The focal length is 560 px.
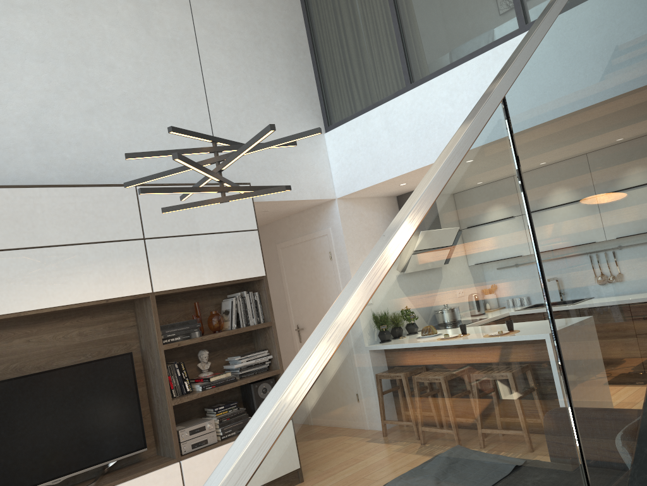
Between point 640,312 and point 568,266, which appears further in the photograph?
point 640,312

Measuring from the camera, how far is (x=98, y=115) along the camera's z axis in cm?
433

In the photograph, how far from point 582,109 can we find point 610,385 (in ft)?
1.88

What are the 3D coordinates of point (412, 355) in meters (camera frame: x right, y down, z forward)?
(0.11, 0.14, 0.70)

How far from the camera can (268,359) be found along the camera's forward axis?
4617 mm

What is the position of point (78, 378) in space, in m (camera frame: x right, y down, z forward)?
(-1.63, 0.90, 3.74)

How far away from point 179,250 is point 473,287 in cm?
360

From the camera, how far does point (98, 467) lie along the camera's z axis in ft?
12.2

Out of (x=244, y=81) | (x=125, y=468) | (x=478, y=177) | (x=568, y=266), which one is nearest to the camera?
(x=478, y=177)

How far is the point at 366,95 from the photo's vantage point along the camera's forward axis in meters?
5.49

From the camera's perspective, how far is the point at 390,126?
5.24 meters

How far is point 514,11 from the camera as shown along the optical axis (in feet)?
14.1

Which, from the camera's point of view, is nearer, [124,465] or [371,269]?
[371,269]

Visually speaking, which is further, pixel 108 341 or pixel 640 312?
pixel 108 341

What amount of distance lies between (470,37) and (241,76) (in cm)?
212

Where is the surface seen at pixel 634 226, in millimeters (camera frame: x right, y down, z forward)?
(707, -38, 1272)

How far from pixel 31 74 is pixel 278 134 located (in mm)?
2212

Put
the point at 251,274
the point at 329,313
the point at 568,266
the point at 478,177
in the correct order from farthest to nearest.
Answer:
1. the point at 251,274
2. the point at 568,266
3. the point at 478,177
4. the point at 329,313

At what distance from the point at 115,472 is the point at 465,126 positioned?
12.5 feet

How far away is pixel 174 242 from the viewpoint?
4.16m

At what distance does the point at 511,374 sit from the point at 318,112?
17.4 ft

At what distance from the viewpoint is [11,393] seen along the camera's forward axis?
3472 millimetres

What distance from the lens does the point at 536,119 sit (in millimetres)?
1051
